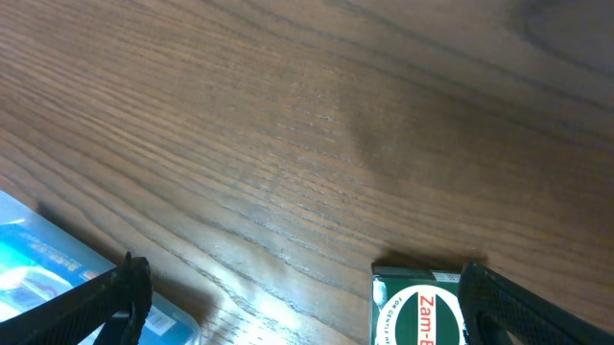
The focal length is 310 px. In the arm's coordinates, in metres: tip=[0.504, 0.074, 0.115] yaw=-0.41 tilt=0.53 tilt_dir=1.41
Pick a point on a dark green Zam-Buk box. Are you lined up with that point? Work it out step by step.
Dark green Zam-Buk box: pixel (416, 316)
Spot straight below the gripper: (330, 235)
Gap right in the picture ≈ 0.052 m
Gap up in the picture ≈ -0.043 m
Picture right, in the arm's axes = (cos(yaw), sin(yaw)) = (cos(-0.41), sin(-0.41)) = (0.917, -0.399)
Picture up, in the arm's axes = (-sin(yaw), cos(yaw)) = (0.399, 0.917)
Move = gap right * picture right + gap up * picture up = 0.052 * (0.917, -0.399) + (-0.043) * (0.399, 0.917) = (0.031, -0.060) m
Target = tip + move = (0.504, 0.074) + (0.031, -0.060) = (0.535, 0.014) m
Length of the move = sqrt(0.031^2 + (-0.060)^2) = 0.068 m
Lined up (within 0.02 m)? 0.068 >= 0.02, so no
